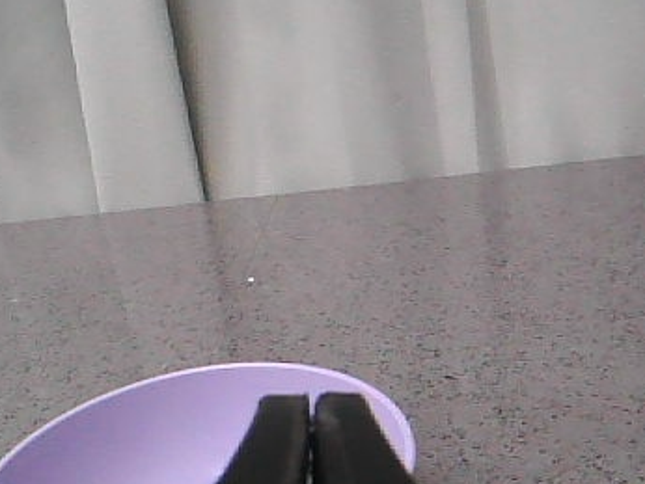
Query: Camera distance of the spot at (617, 107) in m?
Result: The range from the camera to the spot at (617, 107) is 0.759 metres.
Query: From where the camera stands, is the spot at (578, 443) or the spot at (79, 389) closer?
Result: For the spot at (578, 443) versus the spot at (79, 389), closer to the camera is the spot at (578, 443).
Query: What is the direct line distance between the spot at (235, 80) and the spot at (513, 453) in m?
Result: Going straight from the spot at (235, 80) to the spot at (513, 453) covers 0.489 metres.
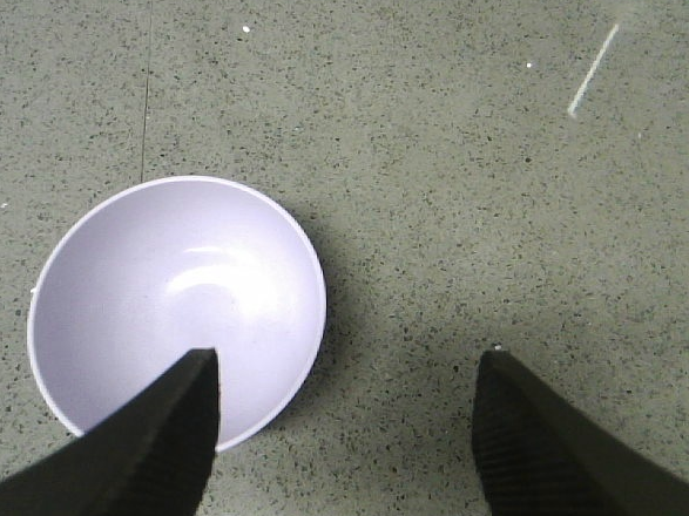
Query: Camera distance of the spot at (17, 368) in m?
Result: The range from the camera to the spot at (17, 368) is 0.314 metres.
Query: From where the camera stands, is the spot at (364, 404) or the spot at (271, 404) closer?
Result: For the spot at (364, 404) versus the spot at (271, 404), closer to the camera is the spot at (271, 404).
Query: What is the direct line distance between the spot at (2, 35) and the spot at (364, 404) in m?
Result: Going straight from the spot at (2, 35) to the spot at (364, 404) covers 0.342 metres.
